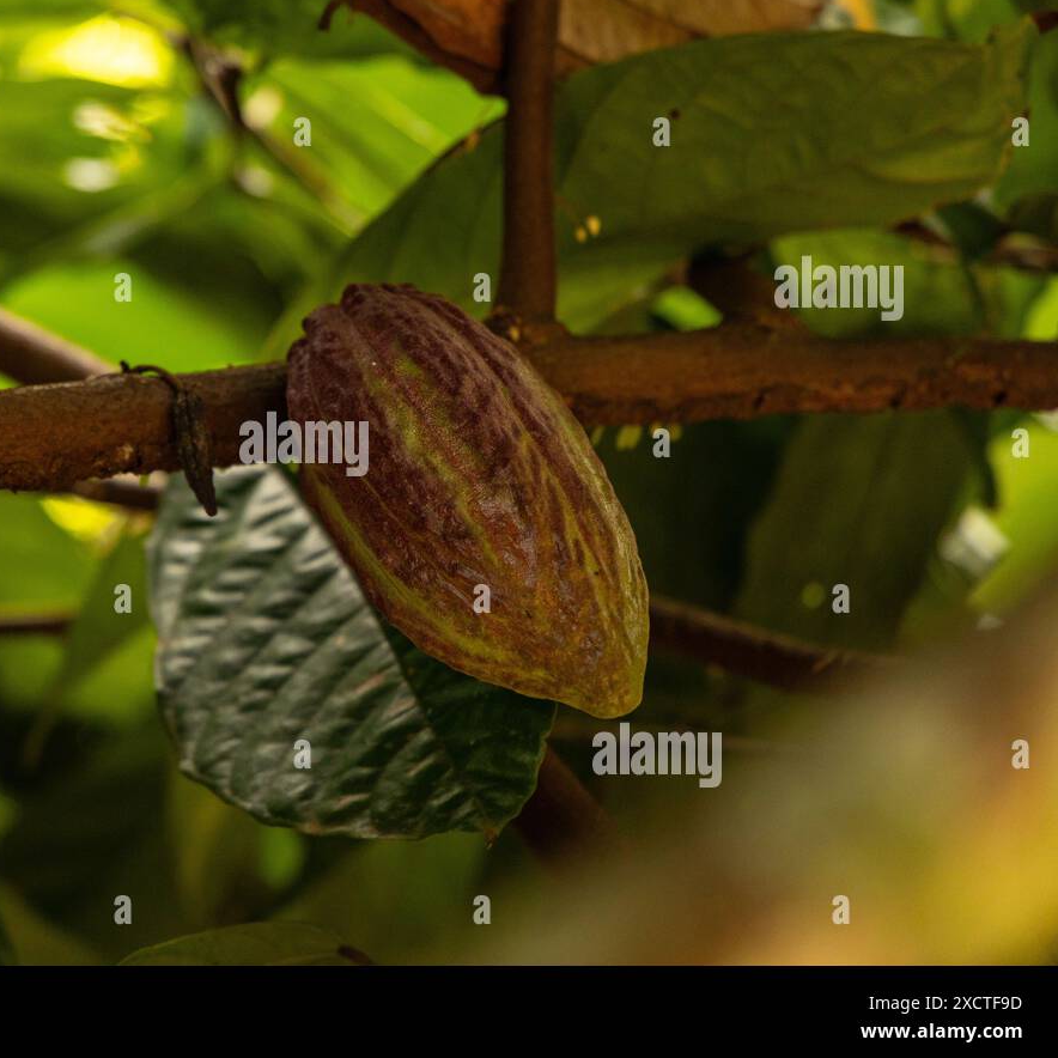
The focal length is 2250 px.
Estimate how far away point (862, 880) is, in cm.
42.0
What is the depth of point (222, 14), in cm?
103.8
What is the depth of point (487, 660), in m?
0.653
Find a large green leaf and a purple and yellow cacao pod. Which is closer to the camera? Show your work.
Large green leaf: pixel (717, 159), depth ≈ 83.5 cm
Purple and yellow cacao pod: pixel (473, 500), depth ≈ 64.8 cm
Comparison: 64.8 < 83.5
Closer: purple and yellow cacao pod
